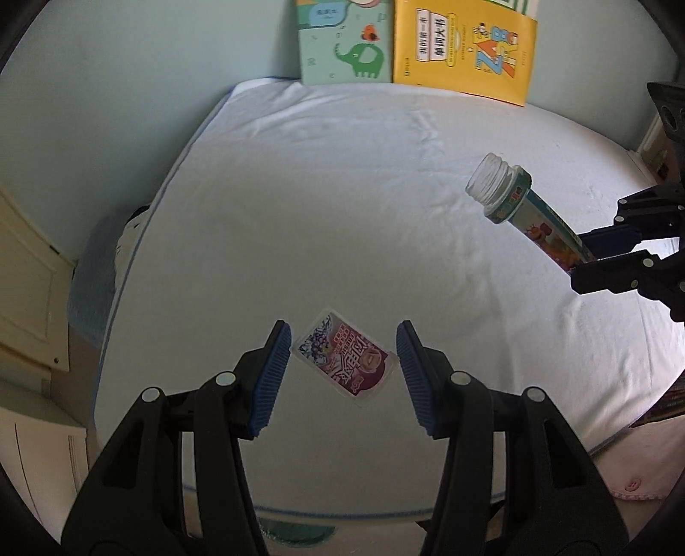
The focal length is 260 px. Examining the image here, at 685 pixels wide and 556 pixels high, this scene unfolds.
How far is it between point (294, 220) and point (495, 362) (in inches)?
8.79

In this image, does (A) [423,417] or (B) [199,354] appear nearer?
(A) [423,417]

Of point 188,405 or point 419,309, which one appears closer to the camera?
point 188,405

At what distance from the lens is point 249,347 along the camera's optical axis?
0.190m

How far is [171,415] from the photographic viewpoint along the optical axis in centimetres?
6.1

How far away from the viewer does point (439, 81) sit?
38.9 centimetres

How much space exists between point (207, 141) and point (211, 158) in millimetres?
60

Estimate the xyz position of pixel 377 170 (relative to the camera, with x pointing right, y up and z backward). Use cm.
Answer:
(3.7, 11.3, -28.8)

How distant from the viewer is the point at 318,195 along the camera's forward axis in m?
0.271

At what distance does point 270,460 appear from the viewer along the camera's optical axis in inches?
5.63

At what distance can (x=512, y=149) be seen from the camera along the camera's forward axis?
1.024 ft

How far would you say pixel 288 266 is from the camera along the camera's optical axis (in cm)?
23.0

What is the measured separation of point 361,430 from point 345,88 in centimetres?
50.2

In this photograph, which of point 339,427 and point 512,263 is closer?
point 339,427

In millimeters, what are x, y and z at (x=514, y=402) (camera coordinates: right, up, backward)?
(55, -43, -66)

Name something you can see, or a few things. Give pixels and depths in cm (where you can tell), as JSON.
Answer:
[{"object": "wall", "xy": [129, 86]}, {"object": "bed", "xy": [343, 205], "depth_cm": 26.2}, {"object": "wrapper", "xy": [346, 360]}]

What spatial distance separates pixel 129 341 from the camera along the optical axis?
0.619 ft

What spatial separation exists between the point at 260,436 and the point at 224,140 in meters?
0.391
